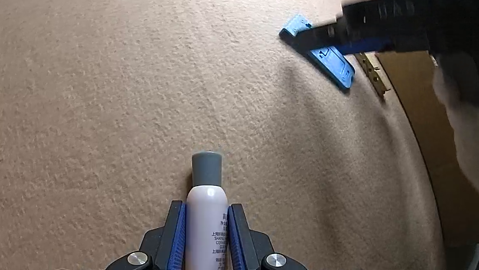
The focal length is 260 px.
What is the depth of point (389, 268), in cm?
16.1
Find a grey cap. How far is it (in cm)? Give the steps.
Position in the image: (206, 163)
Edges: (192, 168), (221, 168)
Apparent span = 221 - 192 = 29 px
True span ≈ 1.4 cm
Depth = focal length * true span / apparent span = 260 * 1.4 / 29 = 12.6 cm
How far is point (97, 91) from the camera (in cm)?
15.0
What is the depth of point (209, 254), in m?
0.109
